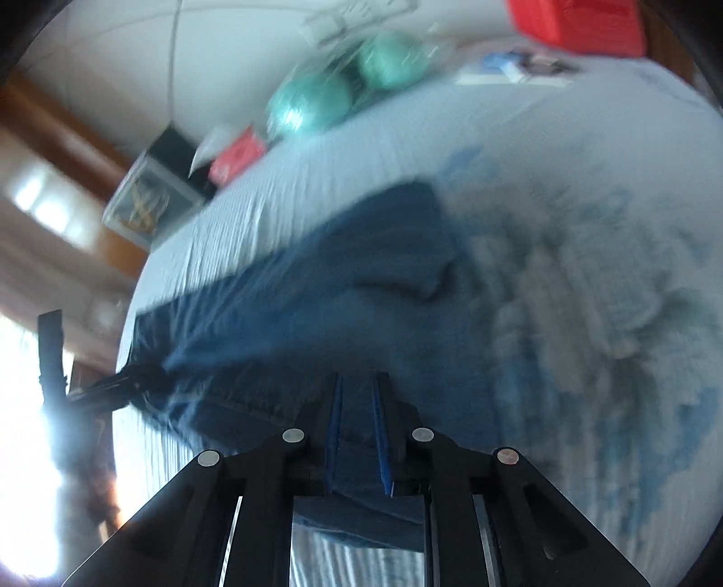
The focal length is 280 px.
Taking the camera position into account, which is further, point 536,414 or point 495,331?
point 495,331

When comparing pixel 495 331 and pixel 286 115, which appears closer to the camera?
pixel 495 331

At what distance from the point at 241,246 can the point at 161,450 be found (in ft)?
0.984

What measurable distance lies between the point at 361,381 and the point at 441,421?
0.054m

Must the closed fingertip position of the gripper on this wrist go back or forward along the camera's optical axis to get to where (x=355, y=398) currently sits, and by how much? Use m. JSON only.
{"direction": "forward", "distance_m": 0.032}

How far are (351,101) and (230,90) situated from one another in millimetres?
460

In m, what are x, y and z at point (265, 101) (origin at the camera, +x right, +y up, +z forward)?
(-0.236, 0.533, 0.551)

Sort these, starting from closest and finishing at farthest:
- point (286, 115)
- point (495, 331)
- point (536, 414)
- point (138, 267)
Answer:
point (536, 414) → point (495, 331) → point (286, 115) → point (138, 267)

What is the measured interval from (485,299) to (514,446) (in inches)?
3.75

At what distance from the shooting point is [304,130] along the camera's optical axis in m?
0.349

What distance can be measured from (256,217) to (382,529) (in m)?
0.357

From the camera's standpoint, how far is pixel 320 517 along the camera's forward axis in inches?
4.90

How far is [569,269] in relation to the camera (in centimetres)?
14.6

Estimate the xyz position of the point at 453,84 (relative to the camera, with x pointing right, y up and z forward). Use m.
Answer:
(0.134, 0.310, 0.278)

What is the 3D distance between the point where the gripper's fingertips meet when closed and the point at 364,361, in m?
0.041

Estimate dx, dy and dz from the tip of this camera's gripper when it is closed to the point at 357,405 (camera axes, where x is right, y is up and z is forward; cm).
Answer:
(0.0, -2.2, 2.9)

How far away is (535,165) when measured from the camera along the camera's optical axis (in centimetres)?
18.3

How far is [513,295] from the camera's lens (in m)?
0.161

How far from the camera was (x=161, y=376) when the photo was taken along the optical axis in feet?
0.730

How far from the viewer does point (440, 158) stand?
0.233 meters

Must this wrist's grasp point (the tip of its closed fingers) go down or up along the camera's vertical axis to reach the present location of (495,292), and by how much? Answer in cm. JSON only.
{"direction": "up", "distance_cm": 4.6}

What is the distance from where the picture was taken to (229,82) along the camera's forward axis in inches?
18.83

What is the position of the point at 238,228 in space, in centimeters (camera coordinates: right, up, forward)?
(-16.3, 10.8, 35.0)

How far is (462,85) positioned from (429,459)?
418 mm

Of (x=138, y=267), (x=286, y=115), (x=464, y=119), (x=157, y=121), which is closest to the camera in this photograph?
(x=464, y=119)

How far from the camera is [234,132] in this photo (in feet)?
1.284
